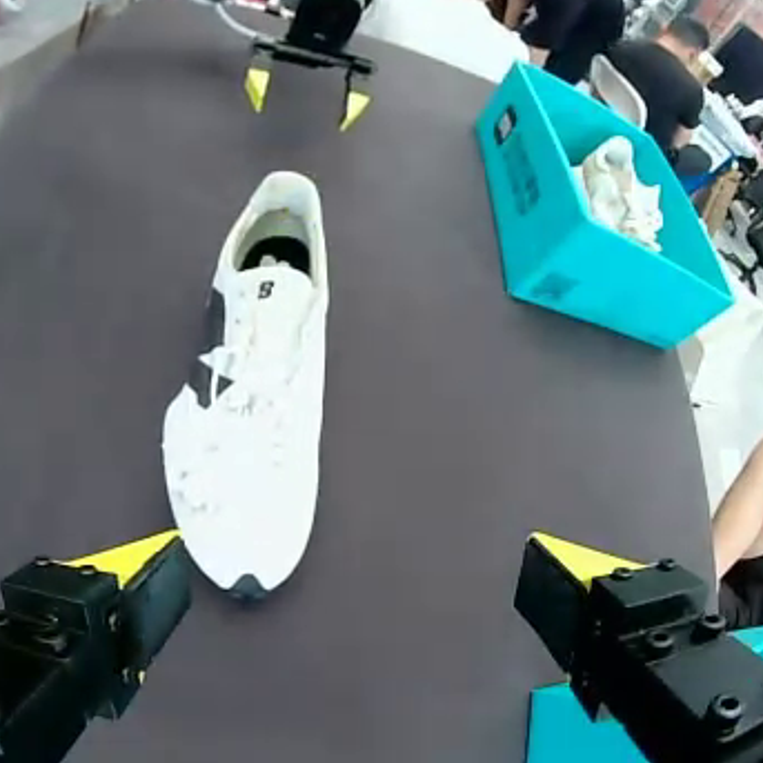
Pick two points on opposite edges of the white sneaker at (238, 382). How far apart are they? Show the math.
Actual size ≈ 9.0 cm
Opposite edges: (189, 380), (324, 387)
Size in pixels = sqrt((324 - 189)^2 + (387 - 380)^2) = 135 px
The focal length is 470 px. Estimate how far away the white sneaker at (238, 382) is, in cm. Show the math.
Distance = focal length * actual size / size in pixels = 470 * 9.0 / 135 = 31.3 cm
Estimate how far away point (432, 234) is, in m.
0.511
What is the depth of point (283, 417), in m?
0.287
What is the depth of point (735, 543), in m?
0.631
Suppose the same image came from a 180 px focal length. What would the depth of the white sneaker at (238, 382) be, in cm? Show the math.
Distance = focal length * actual size / size in pixels = 180 * 9.0 / 135 = 12.0 cm
